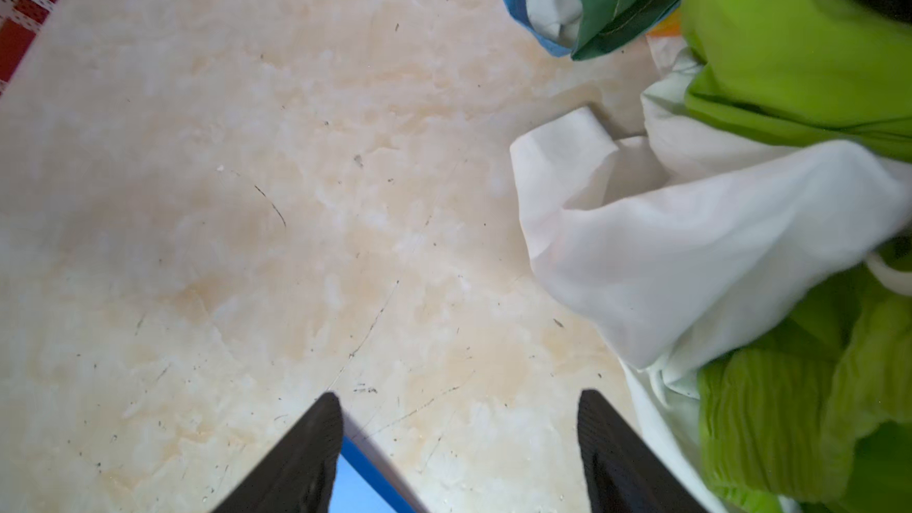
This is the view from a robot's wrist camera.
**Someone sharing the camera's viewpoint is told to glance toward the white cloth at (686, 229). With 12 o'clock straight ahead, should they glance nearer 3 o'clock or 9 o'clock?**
3 o'clock

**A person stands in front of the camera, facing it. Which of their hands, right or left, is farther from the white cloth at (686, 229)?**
right

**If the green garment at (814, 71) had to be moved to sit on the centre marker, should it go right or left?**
left

